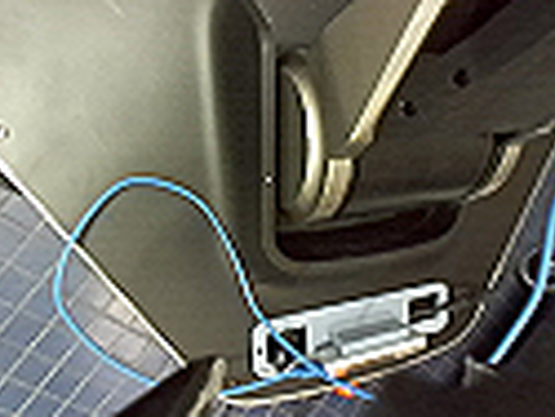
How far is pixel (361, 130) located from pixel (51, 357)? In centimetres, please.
Estimated: 62.9 centimetres.
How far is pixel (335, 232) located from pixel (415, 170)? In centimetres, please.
Estimated: 13.4 centimetres.
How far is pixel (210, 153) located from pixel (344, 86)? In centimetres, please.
Estimated: 12.1 centimetres.
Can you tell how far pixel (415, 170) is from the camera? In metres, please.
Around 0.278 metres.
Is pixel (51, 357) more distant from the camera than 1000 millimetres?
no
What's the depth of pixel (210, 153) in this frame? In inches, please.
Around 12.3 inches.
